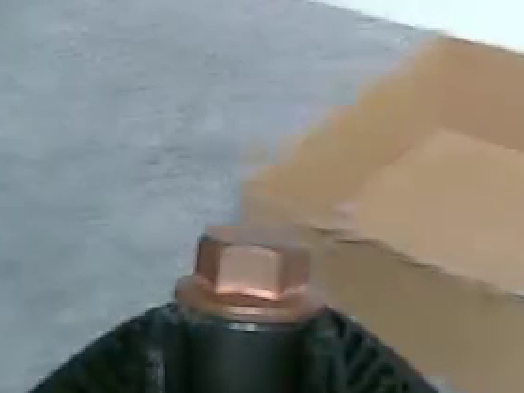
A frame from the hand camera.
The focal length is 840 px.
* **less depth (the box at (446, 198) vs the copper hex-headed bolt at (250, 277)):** copper hex-headed bolt
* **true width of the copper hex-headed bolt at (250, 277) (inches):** 0.6
